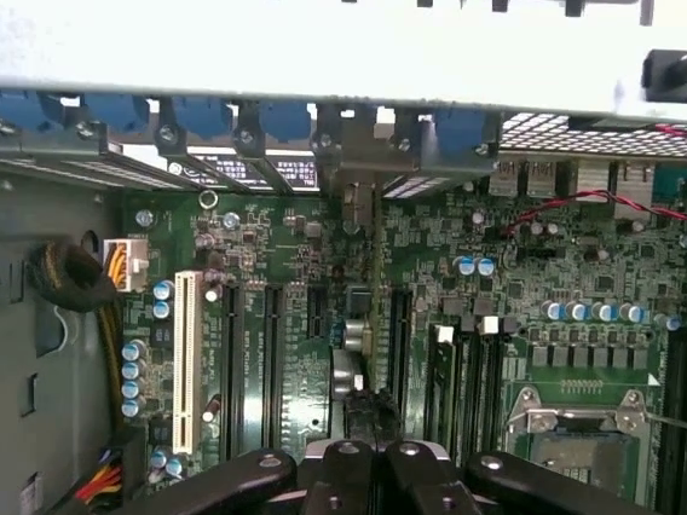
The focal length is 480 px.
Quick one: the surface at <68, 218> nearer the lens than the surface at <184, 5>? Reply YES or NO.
NO
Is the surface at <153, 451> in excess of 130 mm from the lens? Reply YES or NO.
YES
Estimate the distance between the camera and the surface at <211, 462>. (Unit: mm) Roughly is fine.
~235 mm
